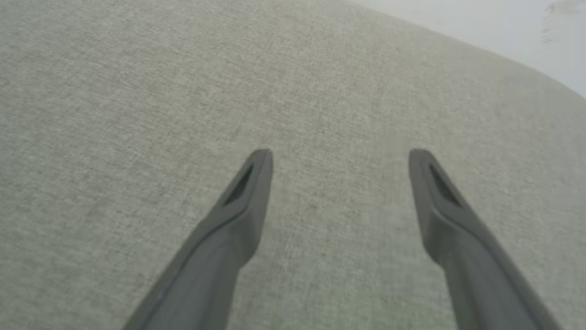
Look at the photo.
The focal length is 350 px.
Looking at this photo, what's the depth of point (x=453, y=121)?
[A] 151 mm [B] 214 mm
[B]
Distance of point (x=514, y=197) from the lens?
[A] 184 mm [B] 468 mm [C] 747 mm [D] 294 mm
[A]
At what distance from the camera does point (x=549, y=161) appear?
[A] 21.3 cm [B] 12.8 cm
[A]
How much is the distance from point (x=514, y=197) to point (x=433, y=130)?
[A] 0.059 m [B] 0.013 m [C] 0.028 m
[A]
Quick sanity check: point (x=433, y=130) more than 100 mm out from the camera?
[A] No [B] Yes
[B]
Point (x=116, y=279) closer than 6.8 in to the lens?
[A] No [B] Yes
[B]
